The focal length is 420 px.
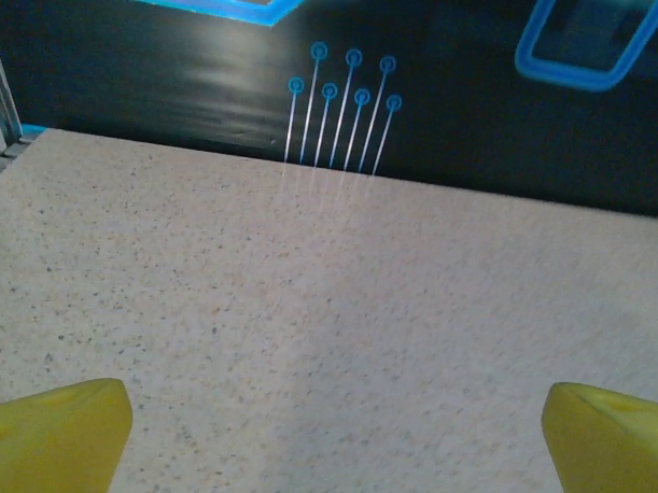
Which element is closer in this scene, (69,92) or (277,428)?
(277,428)

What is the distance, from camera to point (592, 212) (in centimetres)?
54.9

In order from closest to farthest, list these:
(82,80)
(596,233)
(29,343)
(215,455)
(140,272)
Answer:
(215,455) → (29,343) → (140,272) → (82,80) → (596,233)

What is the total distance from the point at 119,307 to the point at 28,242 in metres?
0.105

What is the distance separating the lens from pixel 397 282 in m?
0.381

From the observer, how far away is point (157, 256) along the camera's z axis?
1.146ft

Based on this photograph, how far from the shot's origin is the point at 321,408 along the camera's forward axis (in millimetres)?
277

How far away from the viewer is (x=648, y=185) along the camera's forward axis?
554 mm

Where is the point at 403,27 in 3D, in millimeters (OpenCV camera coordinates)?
(75, -222, 424)

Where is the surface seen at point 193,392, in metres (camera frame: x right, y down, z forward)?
(-0.088, 0.094, 0.269)

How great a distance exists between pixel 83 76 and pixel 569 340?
0.551 meters

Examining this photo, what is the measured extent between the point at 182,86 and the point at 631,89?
0.503m

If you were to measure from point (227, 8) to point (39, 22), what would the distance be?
0.189 m

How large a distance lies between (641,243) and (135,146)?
0.615 metres

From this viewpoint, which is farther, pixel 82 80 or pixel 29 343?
pixel 82 80

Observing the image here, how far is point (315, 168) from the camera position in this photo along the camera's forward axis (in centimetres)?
50.0

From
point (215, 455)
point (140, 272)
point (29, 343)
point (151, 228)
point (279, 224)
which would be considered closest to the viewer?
point (215, 455)

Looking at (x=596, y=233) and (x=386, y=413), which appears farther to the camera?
(x=596, y=233)

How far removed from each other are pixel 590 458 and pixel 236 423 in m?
0.222

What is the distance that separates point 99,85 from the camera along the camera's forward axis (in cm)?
45.4

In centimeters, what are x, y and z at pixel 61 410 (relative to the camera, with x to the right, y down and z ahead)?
(-4.8, 2.9, 7.4)

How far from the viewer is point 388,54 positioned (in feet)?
1.445

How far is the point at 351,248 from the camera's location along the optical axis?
404 millimetres
